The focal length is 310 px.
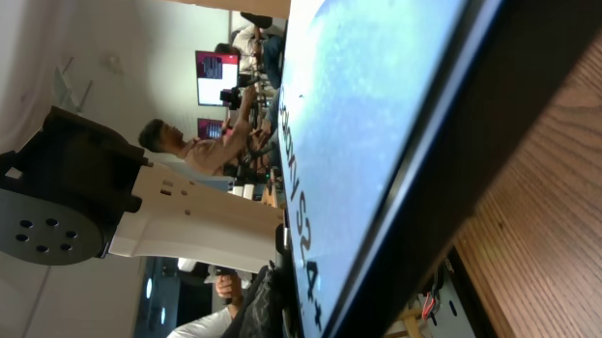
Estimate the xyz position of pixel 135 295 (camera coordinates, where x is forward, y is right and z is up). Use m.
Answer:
(3.740, -2.002, -1.528)

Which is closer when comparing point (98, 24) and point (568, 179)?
point (568, 179)

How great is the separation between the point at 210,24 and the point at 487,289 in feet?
12.315

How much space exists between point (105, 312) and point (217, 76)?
9.795 feet

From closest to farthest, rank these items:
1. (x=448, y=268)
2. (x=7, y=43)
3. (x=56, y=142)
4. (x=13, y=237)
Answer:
(x=7, y=43) → (x=13, y=237) → (x=56, y=142) → (x=448, y=268)

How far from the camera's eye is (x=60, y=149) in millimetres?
206

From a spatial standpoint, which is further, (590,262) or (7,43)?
(590,262)

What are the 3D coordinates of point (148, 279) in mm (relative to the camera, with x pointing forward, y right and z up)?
(3879, -1915, -1388)

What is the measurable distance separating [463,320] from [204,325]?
1215mm

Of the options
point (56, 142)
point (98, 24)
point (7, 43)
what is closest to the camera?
point (7, 43)

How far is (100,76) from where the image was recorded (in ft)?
11.669

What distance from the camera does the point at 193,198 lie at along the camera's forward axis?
0.248 metres

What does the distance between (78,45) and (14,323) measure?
2.902 m

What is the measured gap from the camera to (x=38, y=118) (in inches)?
7.78

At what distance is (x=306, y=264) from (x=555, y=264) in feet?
0.904

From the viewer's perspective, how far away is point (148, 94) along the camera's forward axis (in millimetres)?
3643

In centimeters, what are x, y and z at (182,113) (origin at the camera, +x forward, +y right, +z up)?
(373.0, -142.9, 66.9)

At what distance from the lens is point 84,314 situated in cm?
339.4

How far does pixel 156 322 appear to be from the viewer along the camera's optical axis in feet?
12.277

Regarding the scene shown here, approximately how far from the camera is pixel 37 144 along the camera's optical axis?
19.9 cm

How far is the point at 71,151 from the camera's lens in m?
0.209

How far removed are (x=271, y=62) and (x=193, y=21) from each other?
992 millimetres
